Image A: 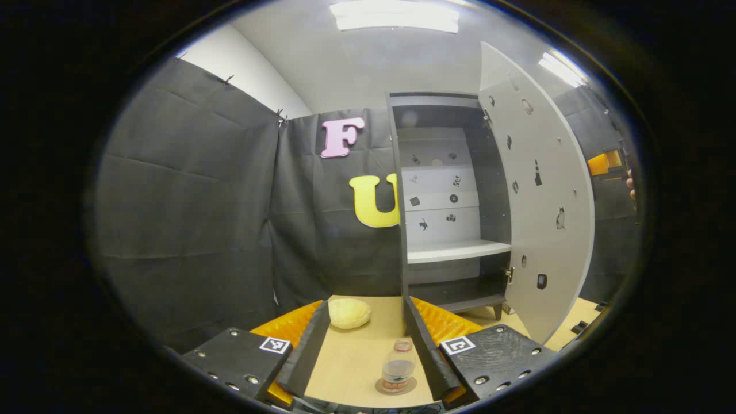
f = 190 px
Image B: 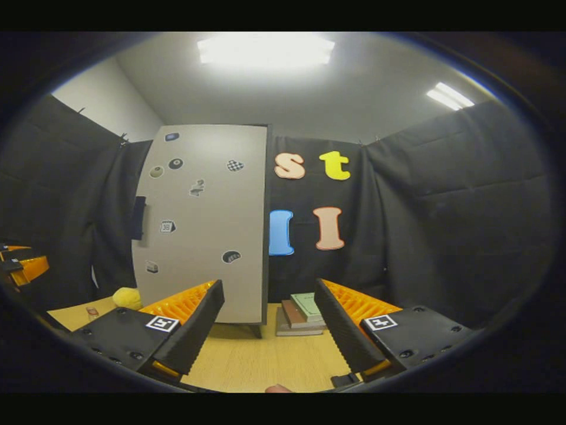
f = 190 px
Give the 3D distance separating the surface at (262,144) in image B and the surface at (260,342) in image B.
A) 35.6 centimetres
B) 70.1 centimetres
B
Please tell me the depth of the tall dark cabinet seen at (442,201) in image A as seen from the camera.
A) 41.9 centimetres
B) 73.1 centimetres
B
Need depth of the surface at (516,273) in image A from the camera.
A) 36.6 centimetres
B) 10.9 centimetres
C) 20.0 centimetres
A
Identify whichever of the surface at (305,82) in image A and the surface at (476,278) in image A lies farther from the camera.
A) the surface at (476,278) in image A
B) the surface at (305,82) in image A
B
